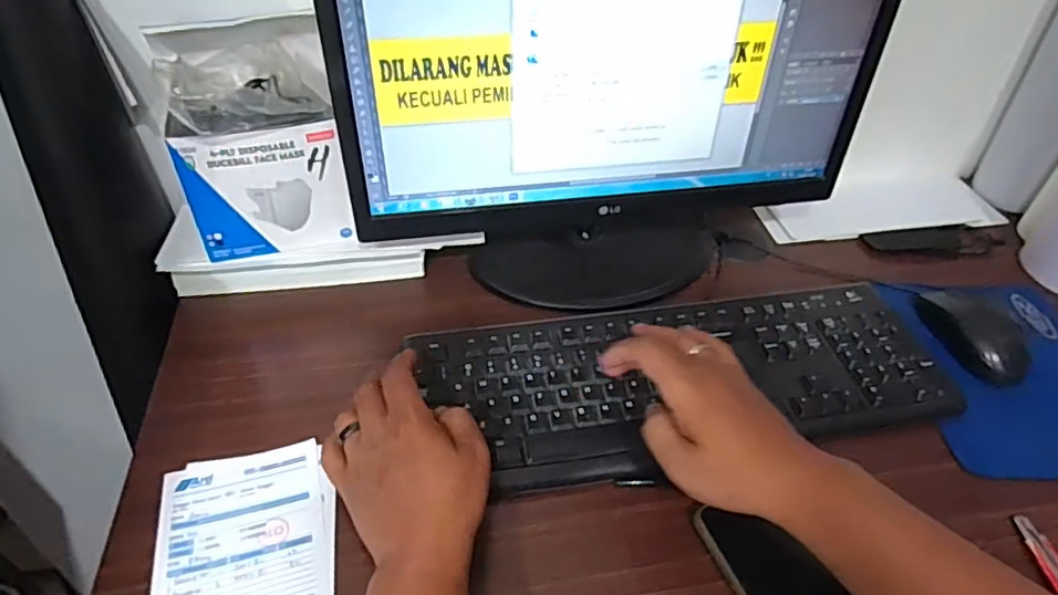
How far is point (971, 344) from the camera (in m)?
0.564
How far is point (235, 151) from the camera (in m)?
0.499
